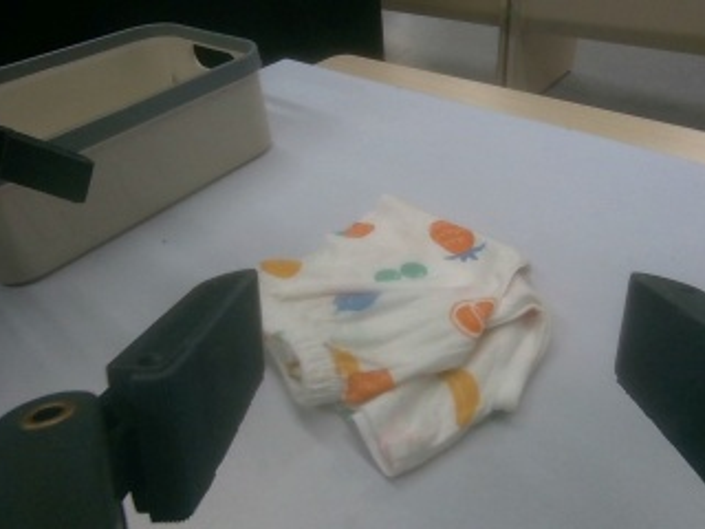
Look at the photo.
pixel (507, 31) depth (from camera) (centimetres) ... 159
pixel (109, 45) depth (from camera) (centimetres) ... 49
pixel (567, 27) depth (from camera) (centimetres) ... 144
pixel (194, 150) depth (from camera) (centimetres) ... 40
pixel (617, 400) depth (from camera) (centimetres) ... 22
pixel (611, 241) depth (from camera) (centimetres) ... 30
